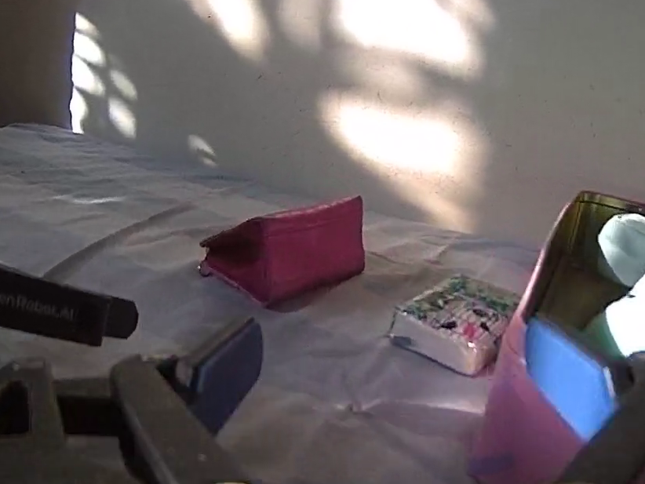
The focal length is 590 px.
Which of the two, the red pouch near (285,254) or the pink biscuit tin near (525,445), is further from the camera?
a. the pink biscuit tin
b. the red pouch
b.

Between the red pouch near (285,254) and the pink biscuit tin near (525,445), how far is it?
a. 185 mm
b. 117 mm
a.

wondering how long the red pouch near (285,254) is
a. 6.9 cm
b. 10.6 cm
b.

